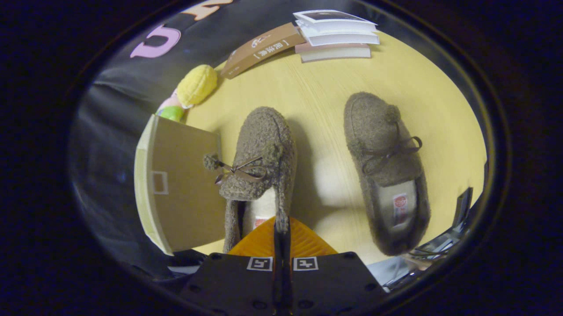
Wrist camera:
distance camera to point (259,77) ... 31.7 cm.
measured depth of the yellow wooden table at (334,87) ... 23.1 cm.
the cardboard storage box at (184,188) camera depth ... 20.5 cm.
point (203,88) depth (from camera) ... 34.1 cm.
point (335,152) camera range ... 20.8 cm.
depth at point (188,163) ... 22.8 cm.
